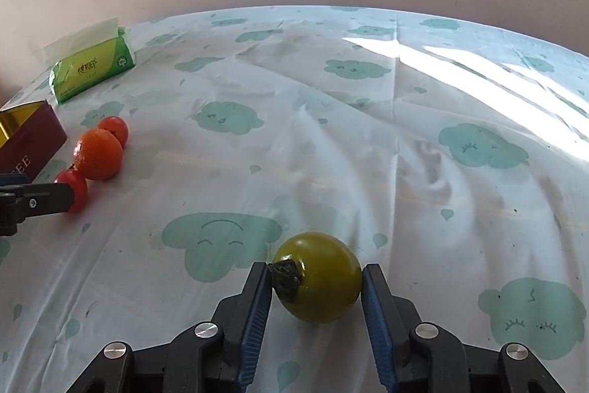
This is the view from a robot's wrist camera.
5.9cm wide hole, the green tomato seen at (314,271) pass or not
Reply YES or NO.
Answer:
YES.
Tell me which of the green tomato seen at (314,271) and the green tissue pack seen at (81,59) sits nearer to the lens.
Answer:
The green tomato.
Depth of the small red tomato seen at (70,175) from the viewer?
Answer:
17.0cm.
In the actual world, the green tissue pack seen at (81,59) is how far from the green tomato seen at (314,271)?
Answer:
43.5cm.
